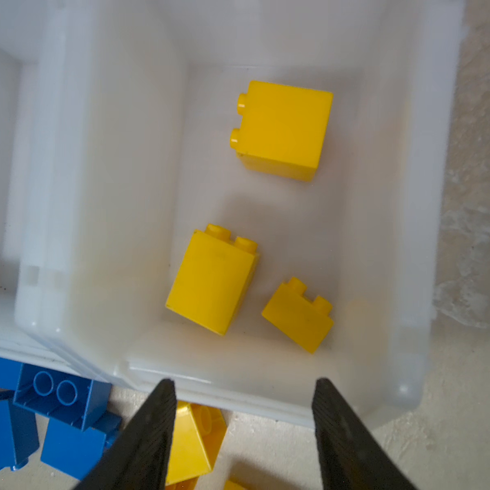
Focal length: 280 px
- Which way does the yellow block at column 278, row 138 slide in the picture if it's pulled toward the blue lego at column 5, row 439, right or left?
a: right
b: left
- b
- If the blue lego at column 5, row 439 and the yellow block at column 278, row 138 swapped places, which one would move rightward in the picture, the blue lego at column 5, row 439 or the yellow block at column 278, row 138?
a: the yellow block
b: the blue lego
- b
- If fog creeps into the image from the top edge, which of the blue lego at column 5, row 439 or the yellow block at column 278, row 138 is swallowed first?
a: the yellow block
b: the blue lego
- a
